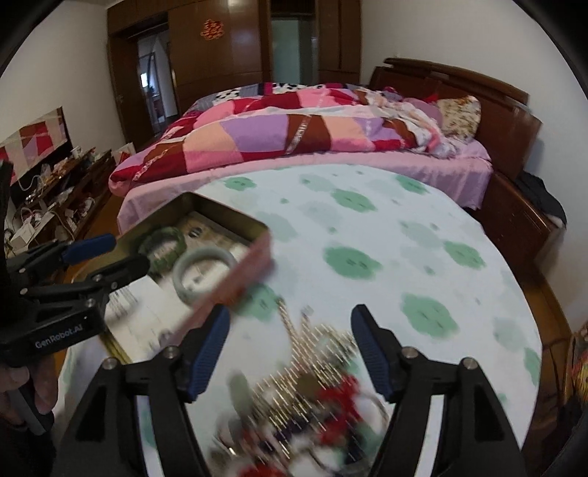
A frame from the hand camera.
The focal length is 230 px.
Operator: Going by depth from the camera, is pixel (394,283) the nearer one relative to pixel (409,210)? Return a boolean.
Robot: True
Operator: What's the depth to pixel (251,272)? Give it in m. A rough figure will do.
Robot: Approximately 0.22 meters.
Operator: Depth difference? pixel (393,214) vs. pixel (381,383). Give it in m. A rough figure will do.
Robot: Approximately 0.23 meters.
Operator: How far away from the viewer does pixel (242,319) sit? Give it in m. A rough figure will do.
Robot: Approximately 0.21 meters.
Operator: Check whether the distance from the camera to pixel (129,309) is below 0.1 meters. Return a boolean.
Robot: False
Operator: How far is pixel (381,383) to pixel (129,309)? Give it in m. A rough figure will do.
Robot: Approximately 0.25 meters.
